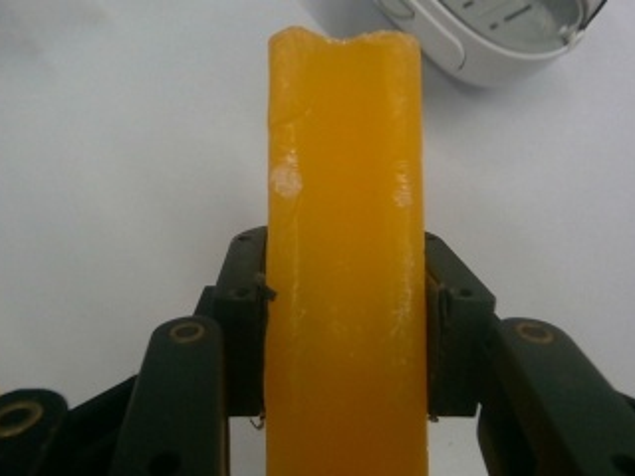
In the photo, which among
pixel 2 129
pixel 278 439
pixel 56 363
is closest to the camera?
pixel 278 439

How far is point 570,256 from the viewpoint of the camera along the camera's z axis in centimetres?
21.9

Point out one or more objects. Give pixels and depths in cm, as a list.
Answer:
- white oval dish (483, 34): 18.6 cm

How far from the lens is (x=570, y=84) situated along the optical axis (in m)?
0.243

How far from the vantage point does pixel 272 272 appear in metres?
0.082

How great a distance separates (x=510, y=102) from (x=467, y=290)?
197 mm

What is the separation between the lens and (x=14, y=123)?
0.720 feet

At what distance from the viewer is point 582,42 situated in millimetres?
250

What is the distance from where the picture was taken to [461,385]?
7.9 cm

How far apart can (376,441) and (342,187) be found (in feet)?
0.154

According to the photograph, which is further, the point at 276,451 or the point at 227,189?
the point at 227,189

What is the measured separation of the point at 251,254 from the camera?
0.298 feet

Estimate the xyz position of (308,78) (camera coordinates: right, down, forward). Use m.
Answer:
(-0.002, -0.031, 0.084)

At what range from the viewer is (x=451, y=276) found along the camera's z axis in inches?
3.21

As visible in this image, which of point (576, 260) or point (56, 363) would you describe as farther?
point (576, 260)

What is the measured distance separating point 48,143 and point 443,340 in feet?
0.742

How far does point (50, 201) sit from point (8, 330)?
0.213ft

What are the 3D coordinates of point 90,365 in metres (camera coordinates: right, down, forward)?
(-0.105, 0.059, 0.194)
